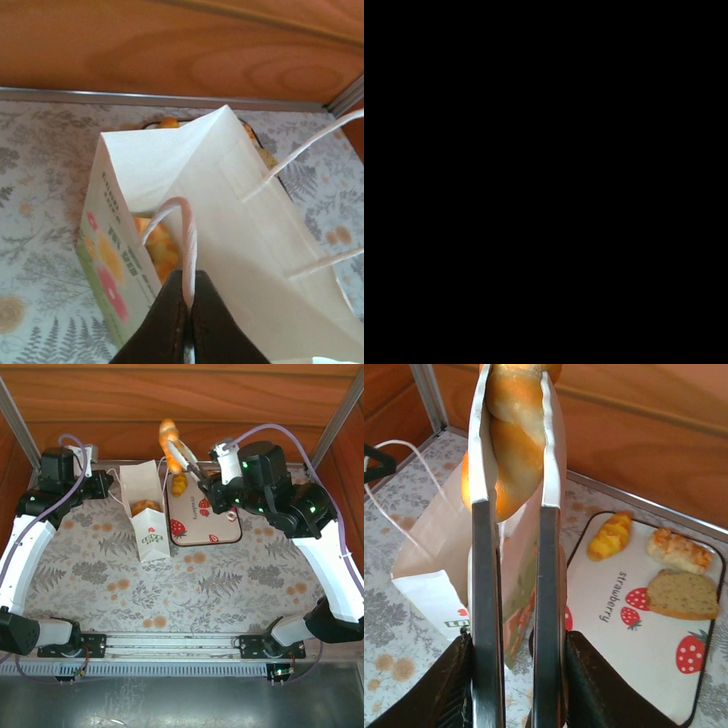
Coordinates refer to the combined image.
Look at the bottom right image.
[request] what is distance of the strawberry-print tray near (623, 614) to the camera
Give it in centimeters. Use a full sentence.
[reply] The range from the camera to the strawberry-print tray near (623, 614) is 52.7 centimeters.
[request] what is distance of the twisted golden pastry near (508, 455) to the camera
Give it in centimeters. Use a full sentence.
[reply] The range from the camera to the twisted golden pastry near (508, 455) is 14.0 centimeters.
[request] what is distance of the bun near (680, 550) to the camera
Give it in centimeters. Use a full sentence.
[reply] The range from the camera to the bun near (680, 550) is 53.5 centimeters.
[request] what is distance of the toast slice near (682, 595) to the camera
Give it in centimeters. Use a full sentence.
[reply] The range from the camera to the toast slice near (682, 595) is 50.6 centimeters.
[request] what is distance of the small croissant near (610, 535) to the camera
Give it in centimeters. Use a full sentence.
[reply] The range from the camera to the small croissant near (610, 535) is 57.1 centimeters.
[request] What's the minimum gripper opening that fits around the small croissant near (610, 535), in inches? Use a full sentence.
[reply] The small croissant near (610, 535) measures 2.4 inches across.
